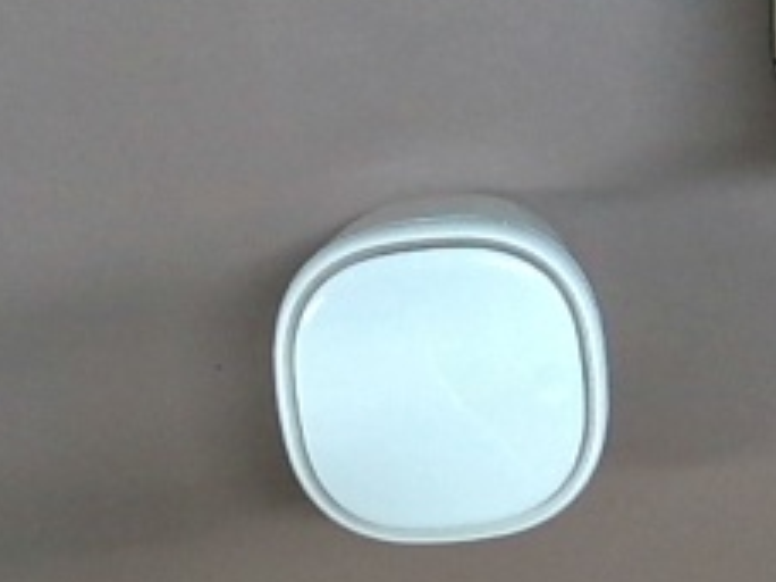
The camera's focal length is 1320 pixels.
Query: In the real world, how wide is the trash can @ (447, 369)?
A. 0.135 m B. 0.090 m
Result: A.
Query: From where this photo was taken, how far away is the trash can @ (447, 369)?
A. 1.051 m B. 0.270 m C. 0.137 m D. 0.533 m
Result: D.
